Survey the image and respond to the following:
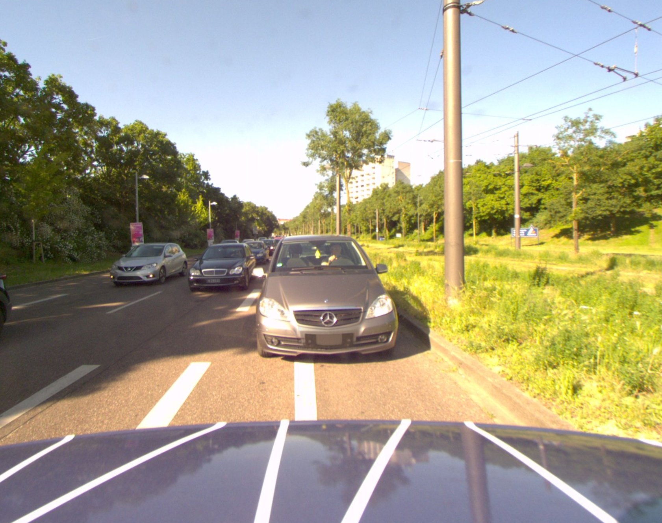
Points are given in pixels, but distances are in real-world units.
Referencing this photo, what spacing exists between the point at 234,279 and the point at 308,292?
6006mm

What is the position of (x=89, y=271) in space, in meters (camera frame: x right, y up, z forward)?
(-12.46, -0.52, 17.00)

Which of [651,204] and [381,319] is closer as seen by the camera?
[381,319]

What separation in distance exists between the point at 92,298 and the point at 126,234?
62.9 feet

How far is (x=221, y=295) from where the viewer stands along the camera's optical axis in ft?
34.4

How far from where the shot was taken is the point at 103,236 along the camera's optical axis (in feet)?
77.6

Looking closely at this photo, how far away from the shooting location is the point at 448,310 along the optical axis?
6.55 meters

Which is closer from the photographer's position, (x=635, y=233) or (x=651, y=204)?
(x=635, y=233)

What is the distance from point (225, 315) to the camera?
7750mm

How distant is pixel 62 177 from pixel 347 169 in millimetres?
15530

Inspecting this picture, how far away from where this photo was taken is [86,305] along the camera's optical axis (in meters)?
8.99

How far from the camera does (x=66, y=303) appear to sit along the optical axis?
9367 millimetres

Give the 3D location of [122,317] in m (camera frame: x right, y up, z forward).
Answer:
(-4.70, -1.25, 7.53)

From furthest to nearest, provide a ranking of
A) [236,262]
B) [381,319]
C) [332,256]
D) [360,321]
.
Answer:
[236,262]
[332,256]
[381,319]
[360,321]

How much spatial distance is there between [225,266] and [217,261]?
198cm

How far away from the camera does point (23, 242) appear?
700 inches

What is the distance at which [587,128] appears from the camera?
2063 cm

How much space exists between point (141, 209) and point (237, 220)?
33664 mm

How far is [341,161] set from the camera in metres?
17.6

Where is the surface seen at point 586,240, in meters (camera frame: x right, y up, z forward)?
(25.25, 2.33, 39.85)

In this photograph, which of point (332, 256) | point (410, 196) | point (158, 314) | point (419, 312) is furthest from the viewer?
point (410, 196)

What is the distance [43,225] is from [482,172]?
51.7 metres

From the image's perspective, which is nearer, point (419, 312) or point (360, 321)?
point (360, 321)
